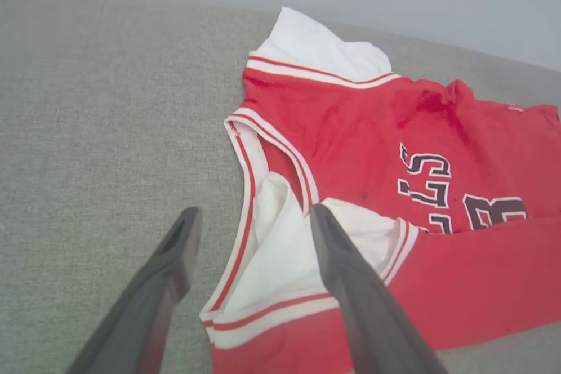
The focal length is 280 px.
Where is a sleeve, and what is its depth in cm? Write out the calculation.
Location: (492, 282)
Edges: (501, 223), (523, 329)
Apparent size = sqrt((523 - 501)**2 + (329 - 223)**2) = 108 px
Actual size ~ 9.1 cm
Depth = focal length * actual size / apparent size = 280 * 9.1 / 108 = 23.6 cm
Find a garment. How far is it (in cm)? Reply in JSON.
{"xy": [482, 226], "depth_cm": 24.2}
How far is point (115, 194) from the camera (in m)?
0.187
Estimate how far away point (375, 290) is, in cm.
6.8
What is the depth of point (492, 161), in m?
0.279
